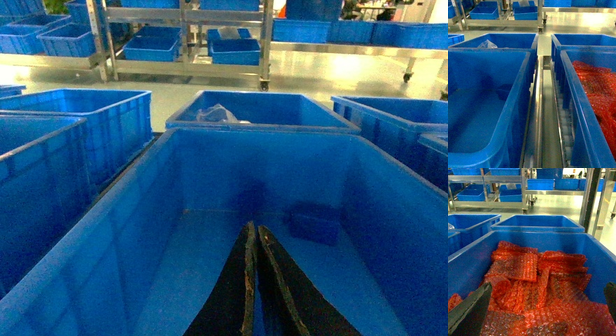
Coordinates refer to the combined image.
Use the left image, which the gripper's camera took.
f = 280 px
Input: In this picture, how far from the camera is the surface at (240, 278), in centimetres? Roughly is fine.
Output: 7 cm
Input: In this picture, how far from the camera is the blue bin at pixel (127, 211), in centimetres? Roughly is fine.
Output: 26 cm
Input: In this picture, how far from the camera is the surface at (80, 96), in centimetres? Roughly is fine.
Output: 93 cm
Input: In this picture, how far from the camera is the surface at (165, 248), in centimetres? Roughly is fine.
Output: 41 cm
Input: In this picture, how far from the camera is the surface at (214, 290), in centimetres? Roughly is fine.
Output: 7 cm
